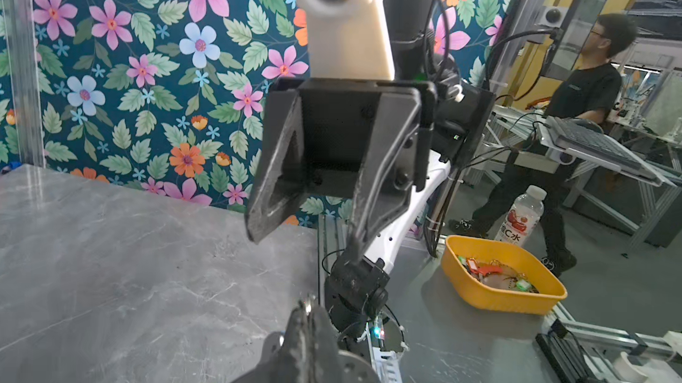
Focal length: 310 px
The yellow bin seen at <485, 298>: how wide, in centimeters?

about 25.7 centimetres

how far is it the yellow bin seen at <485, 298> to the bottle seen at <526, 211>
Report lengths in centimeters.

about 29.9 centimetres

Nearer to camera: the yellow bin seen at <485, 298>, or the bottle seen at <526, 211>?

the yellow bin

